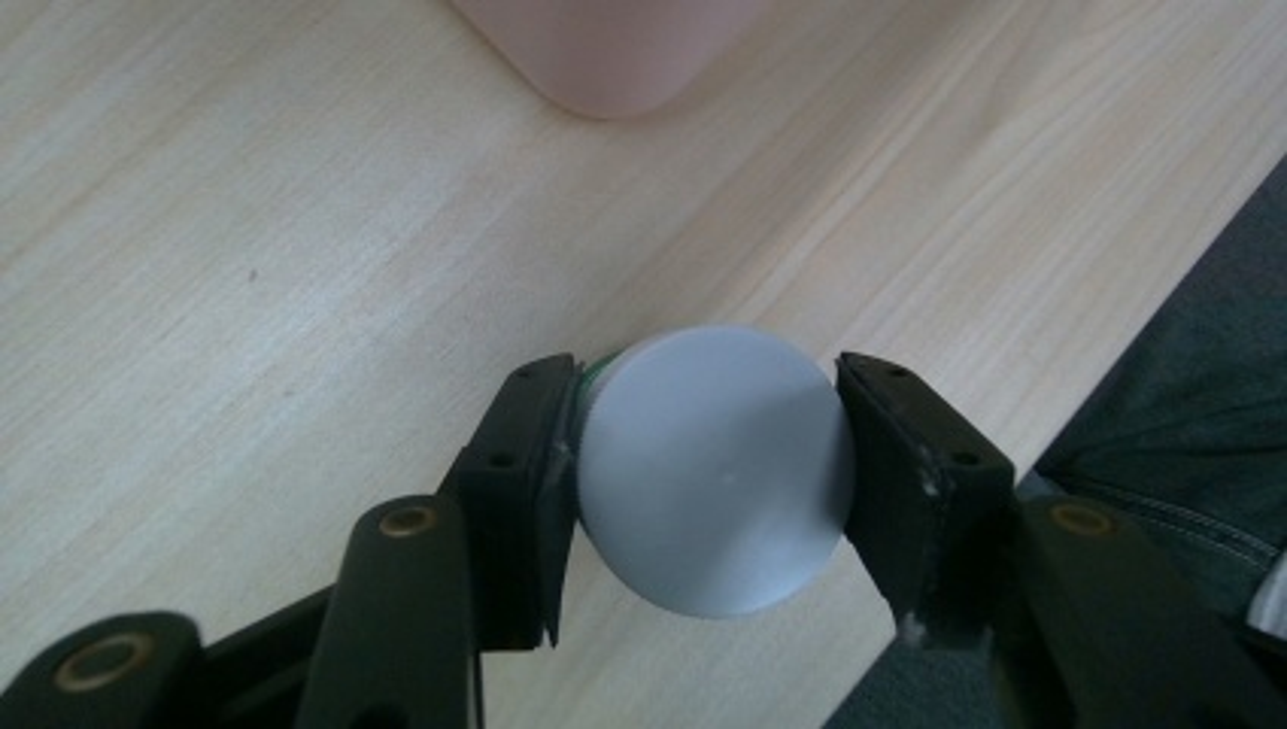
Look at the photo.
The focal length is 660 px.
Looking through the camera, the small round white disc is about 76 millimetres away.
The span of the small round white disc from edge to edge is 34 millimetres.
